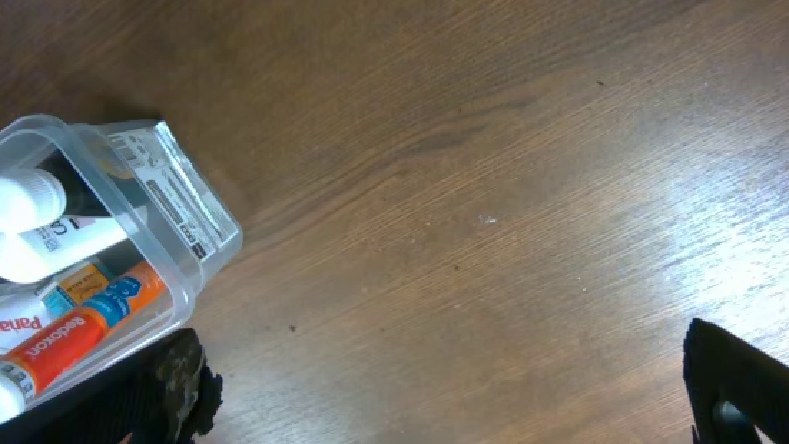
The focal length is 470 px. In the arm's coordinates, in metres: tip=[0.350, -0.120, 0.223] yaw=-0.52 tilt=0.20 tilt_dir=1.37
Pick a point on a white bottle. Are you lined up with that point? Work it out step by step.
White bottle: at (23, 257)
Where the gripper would land: (448, 154)
Offset right in the picture ≈ -0.227 m
Offset up in the picture ≈ -0.041 m
Picture right, in the arm's axes = (cos(yaw), sin(yaw)) = (cos(-0.52), sin(-0.52)) = (0.868, -0.497)
Picture up, in the arm's axes = (-sin(yaw), cos(yaw)) = (0.497, 0.868)
Move = offset right × picture right + offset up × picture up = -0.227 × (0.868, -0.497) + (-0.041) × (0.497, 0.868) = (-0.217, 0.077) m
Goal = tip + move = (0.350, -0.120) + (-0.217, 0.077) = (0.133, -0.043) m
Length of the move = √((-0.217)² + 0.077²) = 0.230 m
Lined up (within 0.02 m)? 0.230 ≥ 0.02, so no
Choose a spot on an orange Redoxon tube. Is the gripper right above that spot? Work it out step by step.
Orange Redoxon tube: at (49, 353)
Where the gripper would land: (448, 154)
Offset right in the picture ≈ -0.219 m
Offset up in the picture ≈ -0.097 m
Picture right, in the arm's axes = (cos(yaw), sin(yaw)) = (cos(-0.52), sin(-0.52)) = (0.868, -0.497)
Picture up, in the arm's axes = (-sin(yaw), cos(yaw)) = (0.497, 0.868)
Move = offset right × picture right + offset up × picture up = -0.219 × (0.868, -0.497) + (-0.097) × (0.497, 0.868) = (-0.238, 0.025) m
Goal = tip + move = (0.350, -0.120) + (-0.238, 0.025) = (0.112, -0.095) m
Length of the move = √((-0.238)² + 0.025²) = 0.239 m
Lined up (within 0.02 m)? 0.239 ≥ 0.02, so no
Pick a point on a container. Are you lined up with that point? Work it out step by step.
Container: at (132, 163)
Where the gripper would land: (448, 154)
Offset right in the picture ≈ -0.179 m
Offset up in the picture ≈ 0.005 m
Picture right, in the arm's axes = (cos(yaw), sin(yaw)) = (cos(-0.52), sin(-0.52)) = (0.868, -0.497)
Picture up, in the arm's axes = (-sin(yaw), cos(yaw)) = (0.497, 0.868)
Move = offset right × picture right + offset up × picture up = -0.179 × (0.868, -0.497) + 0.005 × (0.497, 0.868) = (-0.153, 0.093) m
Goal = tip + move = (0.350, -0.120) + (-0.153, 0.093) = (0.197, -0.027) m
Length of the move = √((-0.153)² + 0.093²) = 0.179 m
Lined up (within 0.02 m)? 0.179 ≥ 0.02, so no
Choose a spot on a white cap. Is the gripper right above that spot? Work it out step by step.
White cap: at (20, 198)
Where the gripper would land: (448, 154)
Offset right in the picture ≈ -0.205 m
Offset up in the picture ≈ -0.004 m
Picture right, in the arm's axes = (cos(yaw), sin(yaw)) = (cos(-0.52), sin(-0.52)) = (0.868, -0.497)
Picture up, in the arm's axes = (-sin(yaw), cos(yaw)) = (0.497, 0.868)
Move = offset right × picture right + offset up × picture up = -0.205 × (0.868, -0.497) + (-0.004) × (0.497, 0.868) = (-0.180, 0.098) m
Goal = tip + move = (0.350, -0.120) + (-0.180, 0.098) = (0.170, -0.022) m
Length of the move = √((-0.180)² + 0.098²) = 0.205 m
Lined up (within 0.02 m)? 0.205 ≥ 0.02, so no
